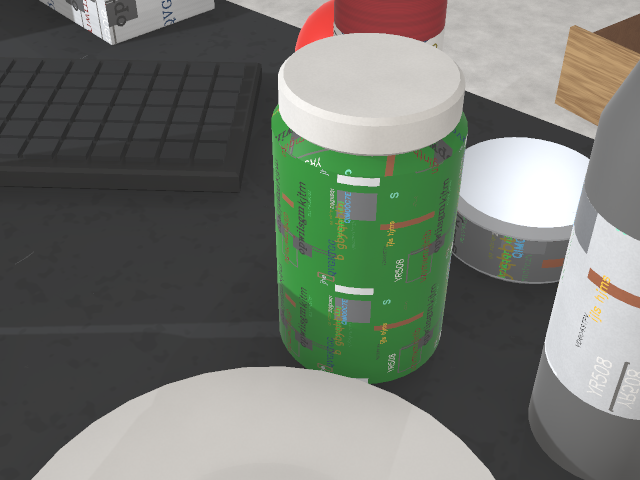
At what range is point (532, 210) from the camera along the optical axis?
1.300 ft

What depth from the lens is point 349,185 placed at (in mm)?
288

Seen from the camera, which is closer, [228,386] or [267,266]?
[228,386]

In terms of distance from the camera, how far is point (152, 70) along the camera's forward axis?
53.9 cm

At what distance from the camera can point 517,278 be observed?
0.40 m

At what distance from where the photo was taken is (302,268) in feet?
1.06

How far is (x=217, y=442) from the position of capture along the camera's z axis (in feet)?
1.07

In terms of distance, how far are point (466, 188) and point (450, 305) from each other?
58 millimetres

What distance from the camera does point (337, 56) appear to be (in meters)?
0.31

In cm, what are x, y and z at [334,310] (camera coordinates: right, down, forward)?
(0.6, 2.7, 32.7)

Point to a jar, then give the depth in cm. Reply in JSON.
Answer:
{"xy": [366, 201], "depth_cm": 29.1}

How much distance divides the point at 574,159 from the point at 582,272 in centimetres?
16.5

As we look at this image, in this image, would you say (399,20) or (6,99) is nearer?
(399,20)

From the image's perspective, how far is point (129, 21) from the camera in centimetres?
60.3

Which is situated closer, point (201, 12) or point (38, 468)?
point (38, 468)

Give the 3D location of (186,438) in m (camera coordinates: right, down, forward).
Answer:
(-0.051, 0.076, 0.324)

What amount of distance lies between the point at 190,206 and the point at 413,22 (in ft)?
0.51

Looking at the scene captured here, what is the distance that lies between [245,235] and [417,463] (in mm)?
167
